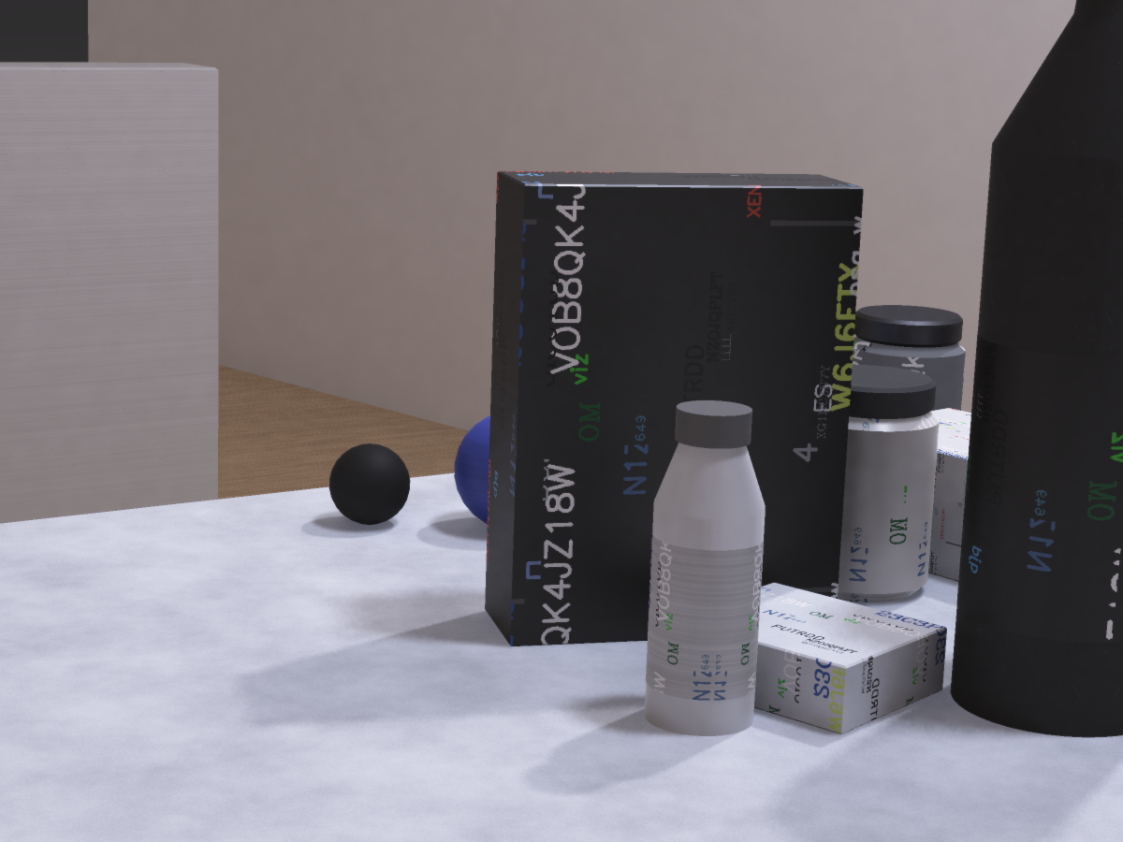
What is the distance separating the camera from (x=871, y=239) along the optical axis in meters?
4.062

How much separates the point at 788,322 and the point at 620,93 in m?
3.580

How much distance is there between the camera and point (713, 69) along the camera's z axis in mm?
4290

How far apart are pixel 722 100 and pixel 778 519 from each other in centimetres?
338.4

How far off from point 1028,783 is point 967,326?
317.8cm

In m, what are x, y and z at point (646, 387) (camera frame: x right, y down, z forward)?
(0.037, -0.015, 0.947)

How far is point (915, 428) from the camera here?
1.027 metres

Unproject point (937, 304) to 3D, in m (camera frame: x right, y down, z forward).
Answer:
(0.691, -0.214, 3.973)

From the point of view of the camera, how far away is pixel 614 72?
4486mm

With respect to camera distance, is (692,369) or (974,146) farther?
(974,146)

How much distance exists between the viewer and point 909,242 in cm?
400.1

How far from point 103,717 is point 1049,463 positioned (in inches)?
15.23

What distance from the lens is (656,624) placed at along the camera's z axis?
858 mm

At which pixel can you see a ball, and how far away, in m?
(370,484), 1.131 m

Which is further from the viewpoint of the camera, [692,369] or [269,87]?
[269,87]

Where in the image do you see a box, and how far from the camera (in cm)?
(645, 341), 94.2 cm

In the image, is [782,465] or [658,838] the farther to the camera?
[782,465]

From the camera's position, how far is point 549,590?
37.66 inches

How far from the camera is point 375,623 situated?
98.5cm
